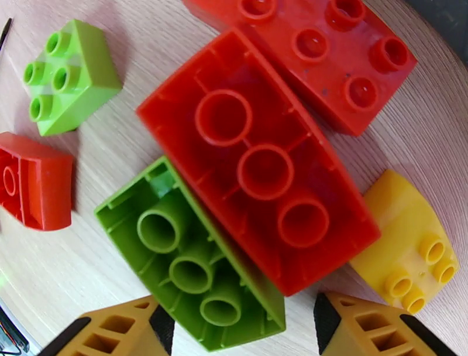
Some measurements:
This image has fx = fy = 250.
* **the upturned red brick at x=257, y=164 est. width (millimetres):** 31
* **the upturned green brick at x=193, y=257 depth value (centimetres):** 6
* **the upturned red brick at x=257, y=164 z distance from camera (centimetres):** 6
